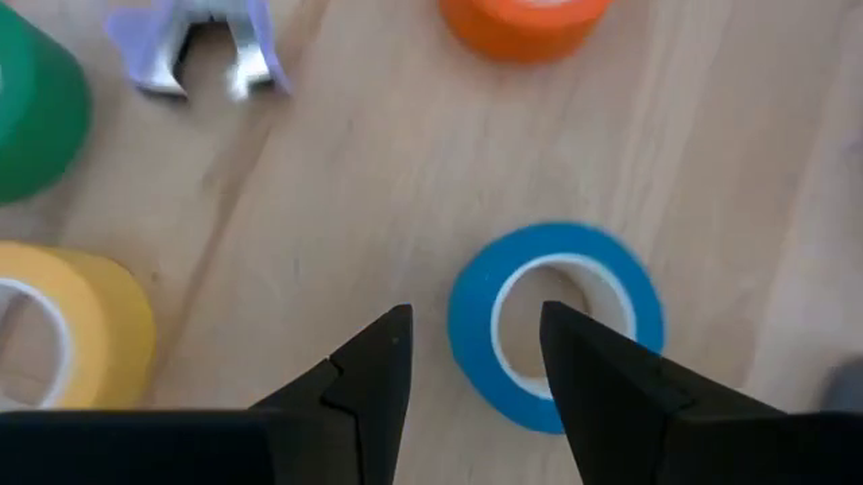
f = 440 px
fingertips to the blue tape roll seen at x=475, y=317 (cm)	1.5
